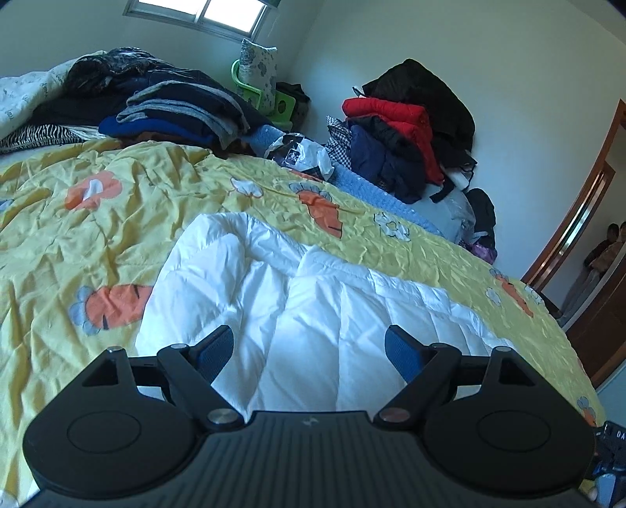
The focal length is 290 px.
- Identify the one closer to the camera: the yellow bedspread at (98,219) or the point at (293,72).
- the yellow bedspread at (98,219)
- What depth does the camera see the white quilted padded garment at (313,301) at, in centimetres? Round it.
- about 24 centimetres
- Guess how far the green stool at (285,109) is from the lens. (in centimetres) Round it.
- about 204 centimetres
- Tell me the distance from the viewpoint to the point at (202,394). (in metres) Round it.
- about 0.07 metres
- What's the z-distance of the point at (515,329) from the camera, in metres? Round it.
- about 0.50 metres
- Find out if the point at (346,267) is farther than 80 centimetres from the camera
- no
